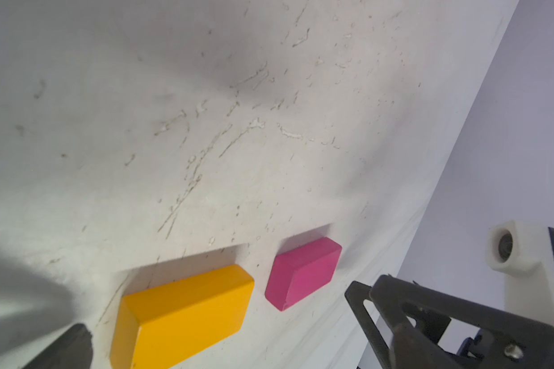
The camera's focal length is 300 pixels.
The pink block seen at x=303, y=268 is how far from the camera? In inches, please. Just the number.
7.1
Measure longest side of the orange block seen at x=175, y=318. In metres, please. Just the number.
0.064
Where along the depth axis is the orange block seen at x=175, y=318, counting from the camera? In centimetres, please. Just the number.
11.3
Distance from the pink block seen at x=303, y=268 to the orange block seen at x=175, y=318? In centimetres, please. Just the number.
9.1
